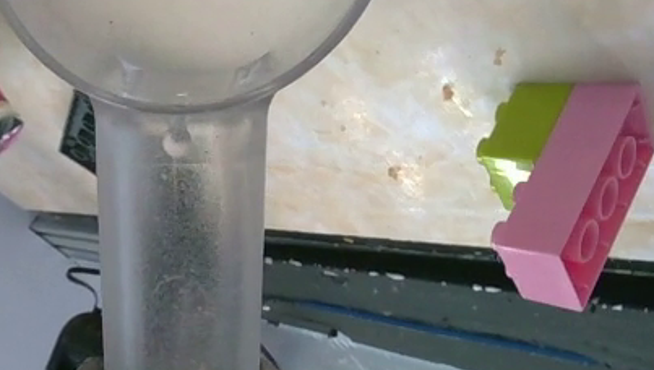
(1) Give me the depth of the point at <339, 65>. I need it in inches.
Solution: 11.6in
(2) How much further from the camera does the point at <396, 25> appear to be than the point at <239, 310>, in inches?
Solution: 6.2in
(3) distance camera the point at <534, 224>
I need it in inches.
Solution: 8.6in
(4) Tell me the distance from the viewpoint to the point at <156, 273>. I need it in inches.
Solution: 3.9in
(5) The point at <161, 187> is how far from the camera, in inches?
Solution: 3.8in
